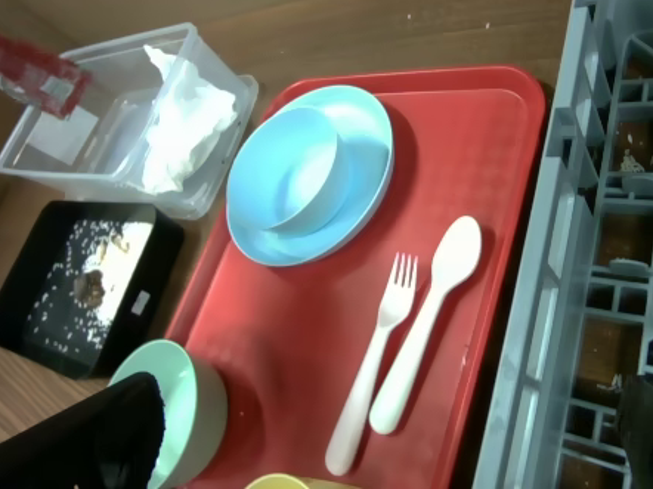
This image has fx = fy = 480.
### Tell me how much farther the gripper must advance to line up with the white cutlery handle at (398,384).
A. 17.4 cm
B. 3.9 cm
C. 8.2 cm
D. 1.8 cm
A

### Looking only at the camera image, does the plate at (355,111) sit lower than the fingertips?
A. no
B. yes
A

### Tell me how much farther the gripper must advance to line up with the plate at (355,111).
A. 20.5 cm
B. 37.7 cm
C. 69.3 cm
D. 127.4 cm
B

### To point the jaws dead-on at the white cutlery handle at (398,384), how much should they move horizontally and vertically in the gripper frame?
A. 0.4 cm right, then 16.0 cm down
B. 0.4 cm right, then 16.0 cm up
A

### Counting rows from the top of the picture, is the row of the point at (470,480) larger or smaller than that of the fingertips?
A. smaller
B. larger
B

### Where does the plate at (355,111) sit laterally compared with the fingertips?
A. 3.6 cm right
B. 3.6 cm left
B

